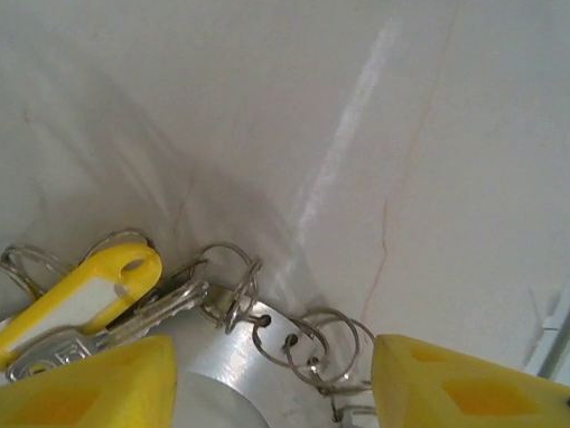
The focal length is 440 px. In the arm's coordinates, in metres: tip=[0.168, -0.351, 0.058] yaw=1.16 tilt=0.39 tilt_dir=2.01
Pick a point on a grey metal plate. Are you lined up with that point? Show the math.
Grey metal plate: at (245, 355)
Where the gripper would land: (239, 290)
Error right in the image ≈ 0.002 m
Error up in the image ≈ -0.022 m
Image right, in the arm's axes = (cos(yaw), sin(yaw)) = (cos(1.16), sin(1.16)) = (0.399, 0.917)
Image up, in the arm's axes = (-sin(yaw), cos(yaw)) = (-0.917, 0.399)
Move = error right × image right + error up × image up = 0.002 × (0.399, 0.917) + (-0.022) × (-0.917, 0.399) = (0.021, -0.007) m
New position = tip + move = (0.168, -0.351) + (0.021, -0.007) = (0.189, -0.358) m
Length of the move = √(0.021² + (-0.007)²) = 0.022 m
Lined up (within 0.02 m)? 0.022 ≥ 0.02, so no
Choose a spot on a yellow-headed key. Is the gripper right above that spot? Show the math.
Yellow-headed key: at (77, 300)
Where the gripper would land: (239, 290)
Error right in the image ≈ -0.042 m
Error up in the image ≈ 0.008 m, ignoring height (the point only appears below the landing spot because of the viewpoint)
Image right, in the arm's axes = (cos(yaw), sin(yaw)) = (cos(1.16), sin(1.16)) = (0.399, 0.917)
Image up, in the arm's axes = (-sin(yaw), cos(yaw)) = (-0.917, 0.399)
Move = error right × image right + error up × image up = -0.042 × (0.399, 0.917) + 0.008 × (-0.917, 0.399) = (-0.024, -0.035) m
New position = tip + move = (0.168, -0.351) + (-0.024, -0.035) = (0.144, -0.386) m
Length of the move = √((-0.024)² + (-0.035)²) = 0.042 m
Lined up (within 0.02 m)? 0.042 ≥ 0.02, so no
